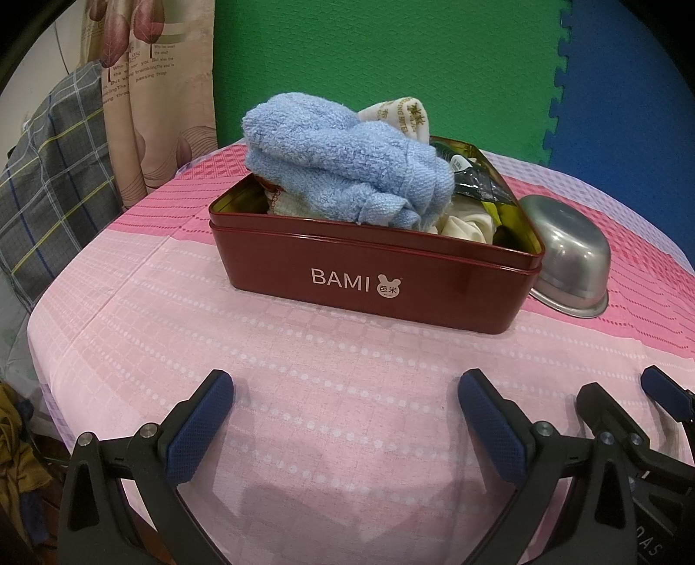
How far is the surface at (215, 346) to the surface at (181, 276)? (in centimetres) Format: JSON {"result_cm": 7.1}
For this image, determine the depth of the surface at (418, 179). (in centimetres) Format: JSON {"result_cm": 8.7}
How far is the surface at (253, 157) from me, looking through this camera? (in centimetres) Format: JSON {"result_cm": 11.2}
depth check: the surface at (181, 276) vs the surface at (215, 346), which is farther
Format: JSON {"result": "surface at (181, 276)"}
